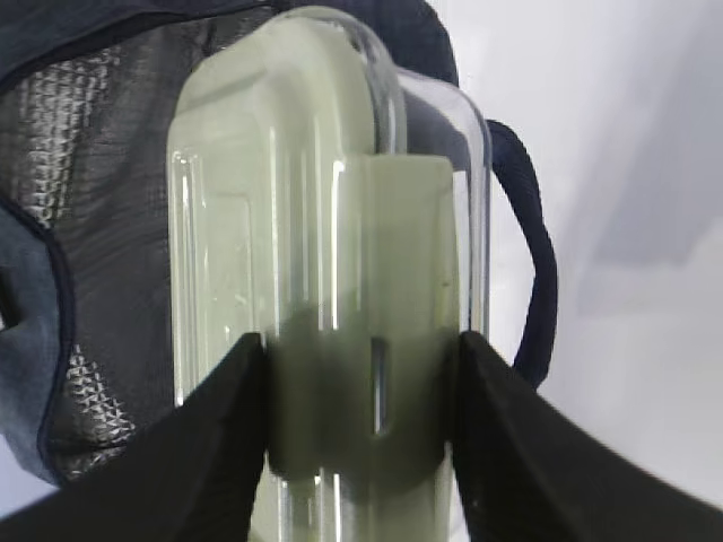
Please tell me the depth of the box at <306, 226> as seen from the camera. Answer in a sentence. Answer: In this image, the depth of the box at <306, 226> is roughly 0.103 meters.
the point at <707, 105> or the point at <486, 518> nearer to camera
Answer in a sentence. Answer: Measured from the camera, the closer of the point at <707, 105> and the point at <486, 518> is the point at <486, 518>.
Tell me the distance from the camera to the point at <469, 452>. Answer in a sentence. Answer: Looking through the camera, the point at <469, 452> is about 0.100 meters away.
